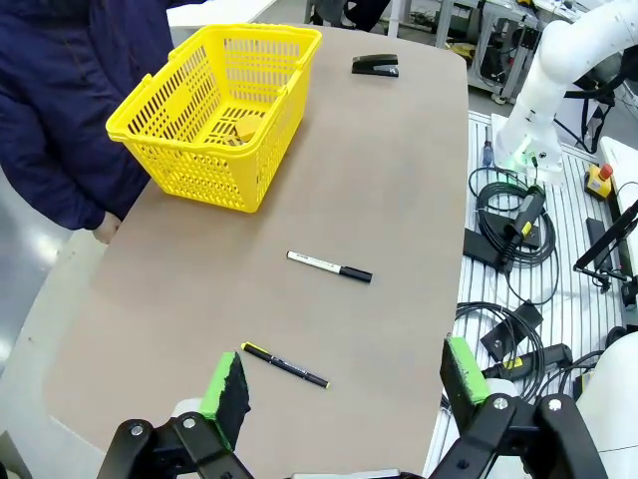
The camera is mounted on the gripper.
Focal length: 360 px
How long would a straight line from point (x=287, y=115) to the basket at (x=189, y=169) be? Answer in centimeters. Answer in JSON.
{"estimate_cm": 18.9}
How long would a straight line from point (x=266, y=202) to point (x=576, y=128) be? Answer in centimeters. Answer in JSON.
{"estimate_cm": 225.6}
How long would a straight line from point (x=466, y=447) to point (x=267, y=431) be? Answer in centimeters. Answer in JSON.
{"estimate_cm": 42.4}
How long would a straight line from point (x=546, y=302) to point (x=146, y=393) be? Answer in centimeters. Answer in JSON.
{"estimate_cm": 78.7}
Depth to point (x=546, y=302), please. Answer in centimeters. Answer in JSON.
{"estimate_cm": 67.3}
how far away is point (x=146, y=393) from the camera in this shot
Answer in centimeters. Answer in JSON.
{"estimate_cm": 45.2}
What's the range from the camera to the basket at (x=189, y=169)? Answer in centimeters. Answer in JSON.
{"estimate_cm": 50.3}
What distance separates point (x=266, y=202) from the camera? Answer in centimeters. Answer in JSON.
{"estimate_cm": 62.3}
